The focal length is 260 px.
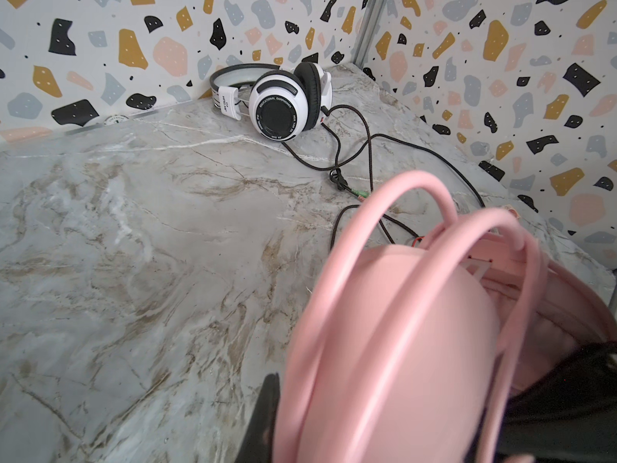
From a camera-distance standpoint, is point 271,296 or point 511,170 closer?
point 271,296

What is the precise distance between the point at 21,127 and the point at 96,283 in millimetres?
282

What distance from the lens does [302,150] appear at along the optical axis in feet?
1.588

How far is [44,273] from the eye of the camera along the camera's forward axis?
27.3cm

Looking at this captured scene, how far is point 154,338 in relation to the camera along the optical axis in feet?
0.876

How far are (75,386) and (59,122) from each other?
1.249 ft

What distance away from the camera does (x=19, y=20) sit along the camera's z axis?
12.12 inches

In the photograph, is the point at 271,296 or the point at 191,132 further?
the point at 191,132

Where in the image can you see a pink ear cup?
[390,340]

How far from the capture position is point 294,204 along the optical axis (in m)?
0.411

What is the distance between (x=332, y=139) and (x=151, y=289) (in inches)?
15.76

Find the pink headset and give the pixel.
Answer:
[562, 313]

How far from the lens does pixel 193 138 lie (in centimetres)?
43.5

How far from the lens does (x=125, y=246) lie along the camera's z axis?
31.2cm

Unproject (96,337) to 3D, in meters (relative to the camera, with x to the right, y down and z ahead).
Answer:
(-0.222, 0.103, 0.255)

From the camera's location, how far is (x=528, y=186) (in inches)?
23.63

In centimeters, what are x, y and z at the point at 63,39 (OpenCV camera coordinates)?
(-33.0, -24.0, 34.3)

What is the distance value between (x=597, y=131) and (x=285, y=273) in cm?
60.7

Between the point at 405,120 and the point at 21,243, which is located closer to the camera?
the point at 21,243
